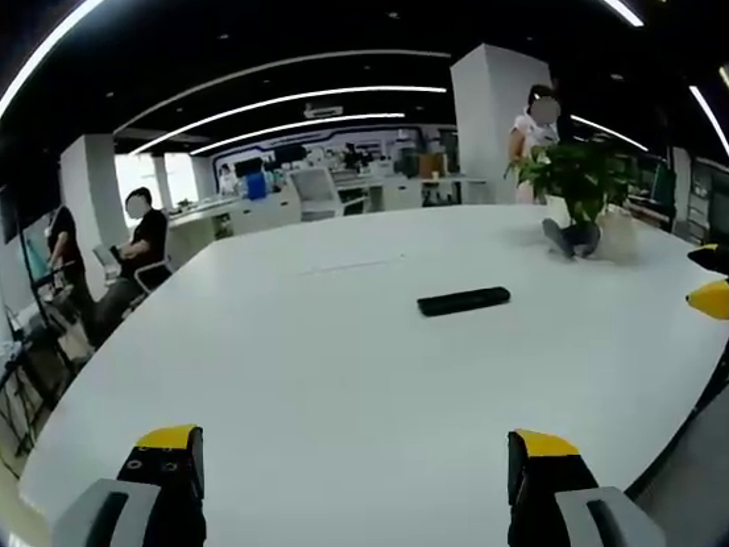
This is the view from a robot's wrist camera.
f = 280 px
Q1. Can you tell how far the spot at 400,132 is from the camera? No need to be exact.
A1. 487 cm.

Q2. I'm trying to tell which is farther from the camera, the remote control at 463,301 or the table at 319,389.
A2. The remote control.

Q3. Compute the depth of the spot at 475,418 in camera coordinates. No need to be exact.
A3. 22 cm.

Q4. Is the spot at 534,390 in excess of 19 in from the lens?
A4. No.

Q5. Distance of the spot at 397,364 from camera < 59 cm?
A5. Yes.

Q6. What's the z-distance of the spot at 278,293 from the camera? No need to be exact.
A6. 52 cm.

